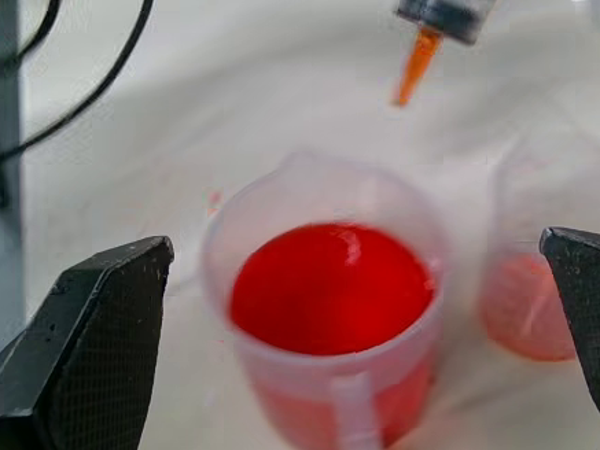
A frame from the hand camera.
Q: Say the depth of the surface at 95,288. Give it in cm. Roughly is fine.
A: 7 cm
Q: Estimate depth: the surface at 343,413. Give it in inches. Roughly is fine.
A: 7 in
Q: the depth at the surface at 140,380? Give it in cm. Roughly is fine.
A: 8 cm
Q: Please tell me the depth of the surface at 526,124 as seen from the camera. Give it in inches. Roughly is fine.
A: 15 in
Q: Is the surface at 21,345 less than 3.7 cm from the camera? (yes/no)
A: No
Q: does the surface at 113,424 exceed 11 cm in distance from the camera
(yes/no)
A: No
